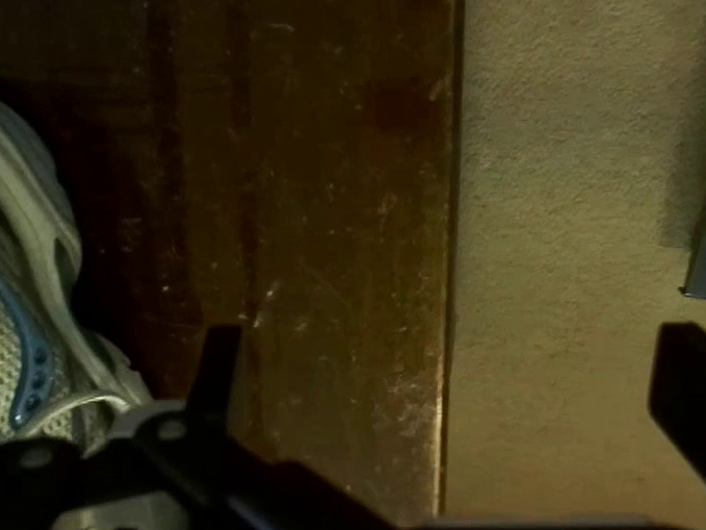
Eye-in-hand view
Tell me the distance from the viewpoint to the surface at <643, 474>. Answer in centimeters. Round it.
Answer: I'd say 121 cm.
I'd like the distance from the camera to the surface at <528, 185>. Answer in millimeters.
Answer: Somewhere near 1081 mm.
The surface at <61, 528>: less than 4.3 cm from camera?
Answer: no
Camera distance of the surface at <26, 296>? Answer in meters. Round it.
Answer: That's 0.29 m.
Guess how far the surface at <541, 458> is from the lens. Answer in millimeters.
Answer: Its depth is about 1217 mm.
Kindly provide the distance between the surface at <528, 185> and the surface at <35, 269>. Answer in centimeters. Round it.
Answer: Straight line: 87 cm.
